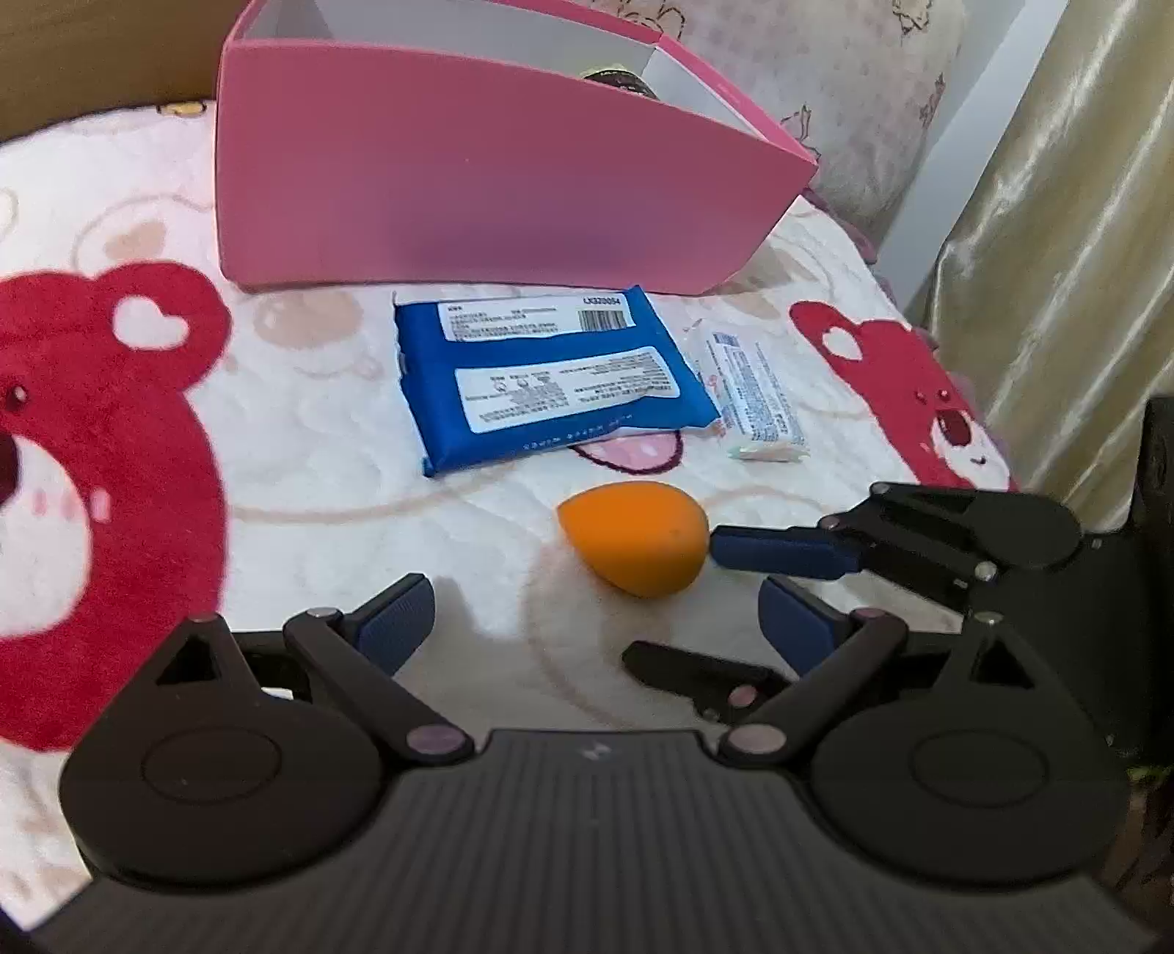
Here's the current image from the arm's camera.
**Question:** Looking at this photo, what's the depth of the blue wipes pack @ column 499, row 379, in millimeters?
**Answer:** ~213 mm

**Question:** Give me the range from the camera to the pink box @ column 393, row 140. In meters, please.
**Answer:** ~0.170 m

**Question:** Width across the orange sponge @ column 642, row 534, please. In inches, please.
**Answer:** ~1.9 in

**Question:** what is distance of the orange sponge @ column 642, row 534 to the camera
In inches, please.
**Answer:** ~7.1 in

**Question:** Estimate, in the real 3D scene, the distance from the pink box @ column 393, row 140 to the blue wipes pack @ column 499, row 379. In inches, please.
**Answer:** ~4.1 in

